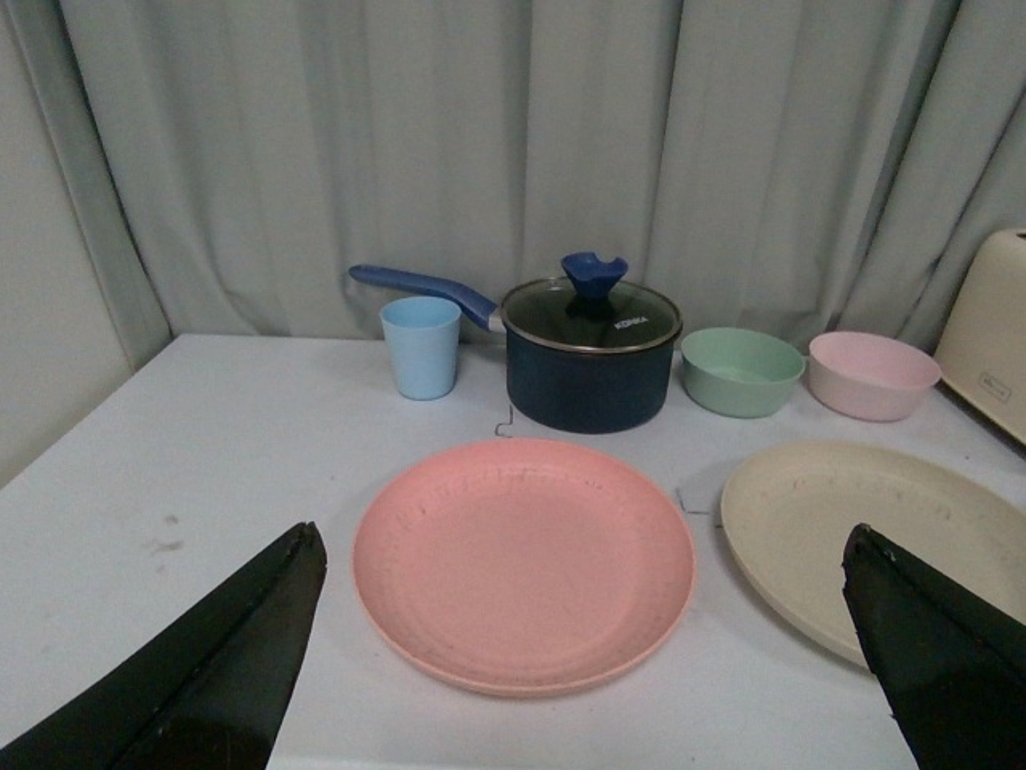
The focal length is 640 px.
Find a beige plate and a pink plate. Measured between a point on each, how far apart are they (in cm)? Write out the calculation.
Beige plate: at (795, 498), depth ≈ 50.3 cm
Pink plate: at (525, 565), depth ≈ 43.9 cm
Offset across the image ≈ 21.8 cm
Depth offset = 50.3 - 43.9 = 6.4 cm
Distance = sqrt(offset across the image^2 + depth offset^2) = sqrt(21.8^2 + 6.4^2) = 22.7 cm
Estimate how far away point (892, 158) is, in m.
0.60
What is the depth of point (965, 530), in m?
0.47
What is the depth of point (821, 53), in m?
0.55
